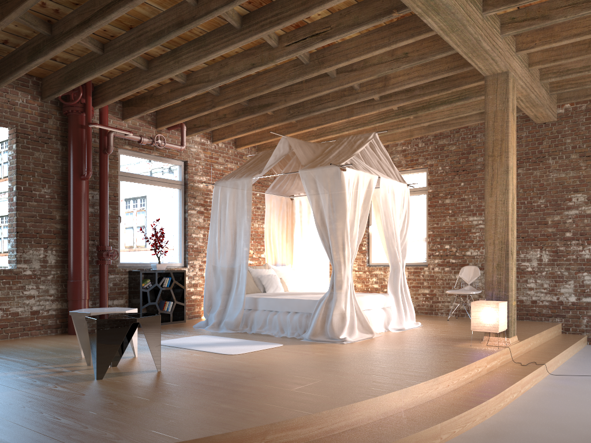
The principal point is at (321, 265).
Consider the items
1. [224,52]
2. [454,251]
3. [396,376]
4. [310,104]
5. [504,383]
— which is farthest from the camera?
[454,251]

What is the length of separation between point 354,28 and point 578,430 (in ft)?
13.9

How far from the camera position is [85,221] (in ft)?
22.4

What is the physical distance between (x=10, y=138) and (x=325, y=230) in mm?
4229

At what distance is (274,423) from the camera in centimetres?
295

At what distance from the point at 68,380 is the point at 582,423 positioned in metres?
4.01

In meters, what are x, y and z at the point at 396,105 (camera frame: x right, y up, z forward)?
(1.12, 2.37, 7.57)

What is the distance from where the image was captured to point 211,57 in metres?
5.69

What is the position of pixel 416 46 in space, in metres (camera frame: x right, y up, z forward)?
(1.14, 2.62, 6.07)

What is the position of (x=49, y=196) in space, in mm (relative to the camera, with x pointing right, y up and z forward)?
(-3605, 909, 6751)

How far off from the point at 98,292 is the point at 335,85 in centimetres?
441

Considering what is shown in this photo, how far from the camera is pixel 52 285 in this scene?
678 cm

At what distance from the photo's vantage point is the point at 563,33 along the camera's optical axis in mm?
5671

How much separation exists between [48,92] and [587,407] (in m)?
7.09

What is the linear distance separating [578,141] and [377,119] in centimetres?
311

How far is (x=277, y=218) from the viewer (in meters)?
8.57

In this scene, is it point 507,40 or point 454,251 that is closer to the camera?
point 507,40

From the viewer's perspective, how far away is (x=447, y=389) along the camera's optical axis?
4260 mm

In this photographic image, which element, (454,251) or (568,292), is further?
(454,251)

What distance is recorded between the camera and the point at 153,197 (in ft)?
26.8

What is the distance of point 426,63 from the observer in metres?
6.63

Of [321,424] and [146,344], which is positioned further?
[146,344]

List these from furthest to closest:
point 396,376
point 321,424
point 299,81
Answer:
point 299,81 → point 396,376 → point 321,424
